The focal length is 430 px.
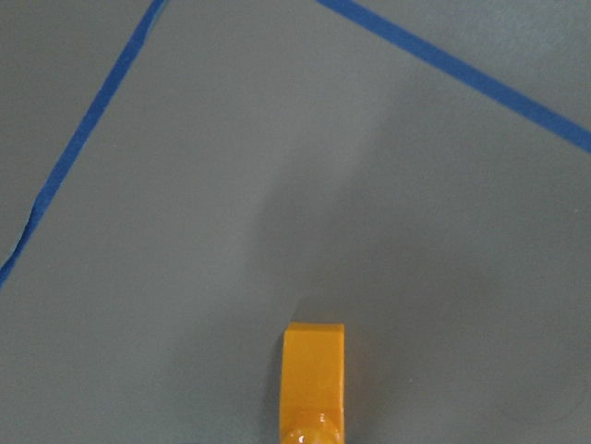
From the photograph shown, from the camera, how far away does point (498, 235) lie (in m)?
0.229

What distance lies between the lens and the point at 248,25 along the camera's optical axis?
24.5 cm

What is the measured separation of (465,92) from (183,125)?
0.160 metres

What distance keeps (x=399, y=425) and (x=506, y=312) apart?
86mm

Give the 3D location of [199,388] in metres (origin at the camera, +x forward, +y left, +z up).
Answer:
(0.250, 0.057, -0.098)

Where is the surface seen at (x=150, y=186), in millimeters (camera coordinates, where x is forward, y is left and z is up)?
(253, 87, 20)

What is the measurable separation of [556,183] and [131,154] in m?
0.238

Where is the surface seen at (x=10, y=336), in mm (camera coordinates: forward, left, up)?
(264, 178, -72)

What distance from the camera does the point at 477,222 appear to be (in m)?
0.231

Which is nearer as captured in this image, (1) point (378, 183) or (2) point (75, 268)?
(1) point (378, 183)

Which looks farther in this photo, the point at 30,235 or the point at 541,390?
the point at 30,235

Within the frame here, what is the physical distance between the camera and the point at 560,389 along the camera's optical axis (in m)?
0.226

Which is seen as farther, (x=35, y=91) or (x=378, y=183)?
(x=35, y=91)

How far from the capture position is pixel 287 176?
0.797ft

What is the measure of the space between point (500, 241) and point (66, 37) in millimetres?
278

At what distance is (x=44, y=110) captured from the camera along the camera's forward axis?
10.23 inches

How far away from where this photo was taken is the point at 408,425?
0.236m

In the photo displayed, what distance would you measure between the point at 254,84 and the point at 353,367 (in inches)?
6.68

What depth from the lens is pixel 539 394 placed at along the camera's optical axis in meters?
0.227

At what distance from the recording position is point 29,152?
261 millimetres

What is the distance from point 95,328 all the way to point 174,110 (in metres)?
0.139
